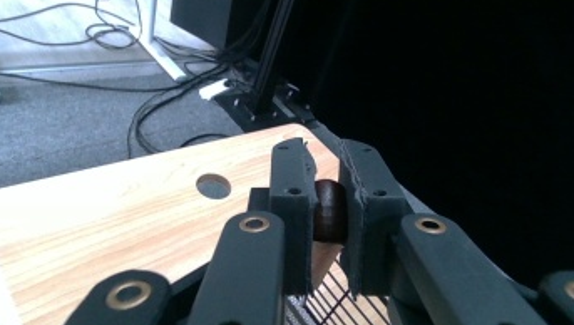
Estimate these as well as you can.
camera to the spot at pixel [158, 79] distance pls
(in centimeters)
179.7 centimeters
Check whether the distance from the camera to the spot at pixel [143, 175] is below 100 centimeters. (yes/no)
yes
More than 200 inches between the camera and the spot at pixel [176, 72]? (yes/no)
no
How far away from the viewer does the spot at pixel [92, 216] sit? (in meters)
0.419 meters
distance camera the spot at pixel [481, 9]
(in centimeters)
106.9 centimeters
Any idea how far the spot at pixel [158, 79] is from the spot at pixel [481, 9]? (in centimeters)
140.5 centimeters
